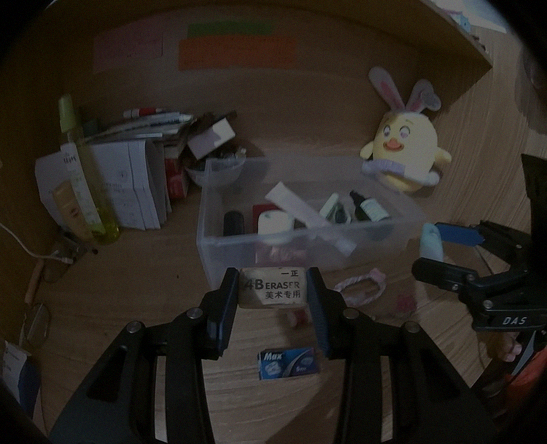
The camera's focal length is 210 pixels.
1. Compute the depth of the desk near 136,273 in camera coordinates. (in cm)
21.3 centimetres.
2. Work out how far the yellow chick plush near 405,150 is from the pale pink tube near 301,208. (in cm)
24.8 centimetres.
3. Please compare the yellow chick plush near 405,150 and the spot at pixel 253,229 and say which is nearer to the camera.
The spot at pixel 253,229.
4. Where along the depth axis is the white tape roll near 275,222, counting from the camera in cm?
22.8 centimetres.
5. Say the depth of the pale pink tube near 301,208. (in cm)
28.2 centimetres.
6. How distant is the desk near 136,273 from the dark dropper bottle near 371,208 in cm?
32.2 centimetres.
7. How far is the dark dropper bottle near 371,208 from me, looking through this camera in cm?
27.3 centimetres.
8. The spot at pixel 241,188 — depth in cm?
31.6 centimetres.
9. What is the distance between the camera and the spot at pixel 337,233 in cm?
19.0 centimetres.
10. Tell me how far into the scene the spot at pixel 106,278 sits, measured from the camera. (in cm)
19.7 centimetres.
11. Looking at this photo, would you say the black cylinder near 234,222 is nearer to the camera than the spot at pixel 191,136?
Yes.
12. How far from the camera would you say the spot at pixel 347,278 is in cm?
23.1 centimetres.
